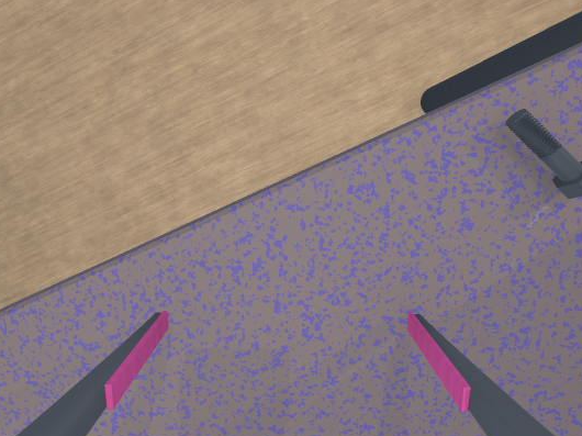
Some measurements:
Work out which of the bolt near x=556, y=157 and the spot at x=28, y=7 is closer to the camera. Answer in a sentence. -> The bolt near x=556, y=157 is closer.
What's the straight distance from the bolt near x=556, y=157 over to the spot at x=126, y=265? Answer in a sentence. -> I'd say 6.9 inches.
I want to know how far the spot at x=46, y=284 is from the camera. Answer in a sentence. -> It's 46.0 inches away.
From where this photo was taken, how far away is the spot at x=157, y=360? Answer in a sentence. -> It's 5.9 inches away.
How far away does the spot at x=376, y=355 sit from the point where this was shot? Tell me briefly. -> About 5.7 inches.
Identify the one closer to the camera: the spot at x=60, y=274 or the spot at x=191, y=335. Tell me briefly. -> Should be the spot at x=191, y=335.
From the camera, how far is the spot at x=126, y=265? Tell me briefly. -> Approximately 5.5 inches.
